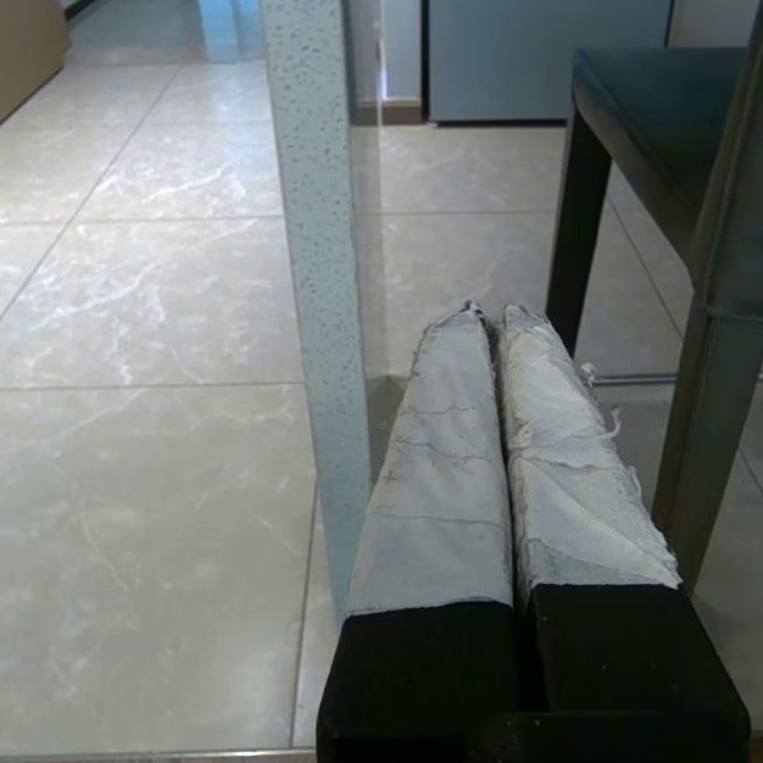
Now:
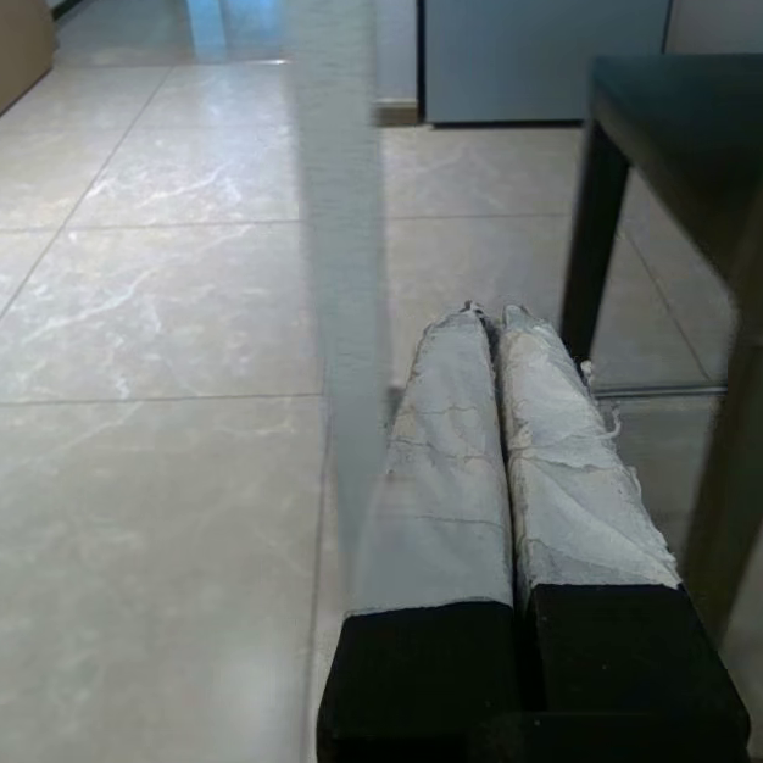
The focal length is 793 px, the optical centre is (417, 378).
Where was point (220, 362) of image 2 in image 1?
[221, 351]
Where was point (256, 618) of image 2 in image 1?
[250, 594]
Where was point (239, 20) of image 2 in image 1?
[249, 20]
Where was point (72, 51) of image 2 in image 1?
[84, 50]
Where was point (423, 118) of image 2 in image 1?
[427, 117]
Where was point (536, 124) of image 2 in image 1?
[537, 123]
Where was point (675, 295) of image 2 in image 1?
[670, 290]
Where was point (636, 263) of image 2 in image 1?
[632, 259]
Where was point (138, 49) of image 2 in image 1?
[148, 48]
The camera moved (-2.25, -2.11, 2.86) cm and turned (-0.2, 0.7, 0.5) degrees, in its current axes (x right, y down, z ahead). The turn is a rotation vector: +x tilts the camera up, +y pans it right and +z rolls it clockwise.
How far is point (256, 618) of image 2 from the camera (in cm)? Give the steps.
In image 1: (250, 594)
Lens distortion: small
Without the rotation = (250, 594) rotated by (0.2, -0.7, -0.5) degrees = (242, 593)
Shift in y = 593 − 618 = -25 px
Pixels from centre = 593 − 378 = 215 px
Depth = (focal length × move down − pixels from centre × move ahead) ÷ shift = (793 × (-2.11) − 215 × 2.86) ÷ (-25) = (-1673.23 − 614.9) ÷ (-25) = -2288.13 ÷ (-25) = 91.5 cm
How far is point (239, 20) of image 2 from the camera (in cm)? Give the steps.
In image 1: (249, 20)
Lens distortion: small
Without the rotation = (249, 20) rotated by (0.2, -0.7, -0.5) degrees = (235, 17)
Shift in x = 235 − 239 = -4 px, too small to triangulate
Depth by eye ≈ 302.0 cm
